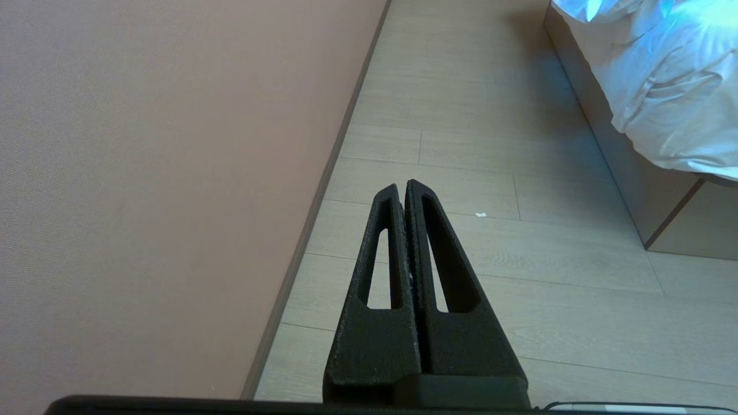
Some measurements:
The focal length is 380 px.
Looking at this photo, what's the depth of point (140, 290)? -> 36.7cm
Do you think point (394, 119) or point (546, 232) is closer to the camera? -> point (546, 232)
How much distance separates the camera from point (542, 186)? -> 110.9cm
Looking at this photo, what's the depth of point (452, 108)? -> 139.2cm
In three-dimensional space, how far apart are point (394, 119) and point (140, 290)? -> 110.8cm
